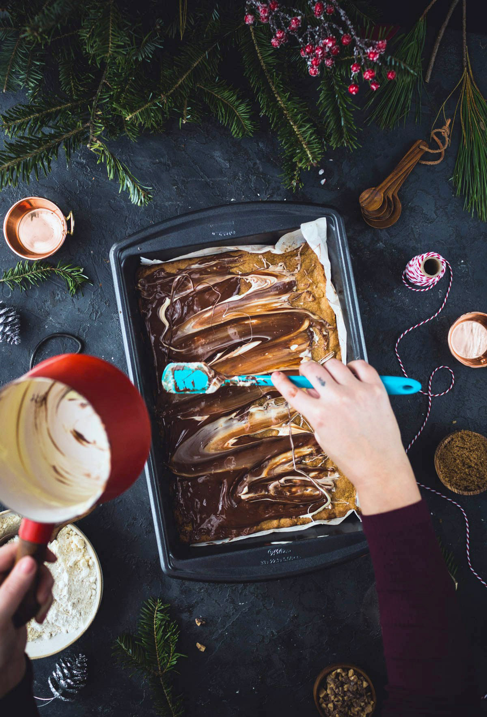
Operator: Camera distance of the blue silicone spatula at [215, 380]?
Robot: Estimated at 58cm.
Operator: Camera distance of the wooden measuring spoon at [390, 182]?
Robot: Estimated at 67cm.
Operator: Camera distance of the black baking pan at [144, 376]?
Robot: Estimated at 60cm.
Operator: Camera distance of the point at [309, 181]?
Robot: Estimated at 68cm.
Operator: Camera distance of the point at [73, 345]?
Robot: Estimated at 67cm.
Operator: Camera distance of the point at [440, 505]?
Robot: Estimated at 70cm.
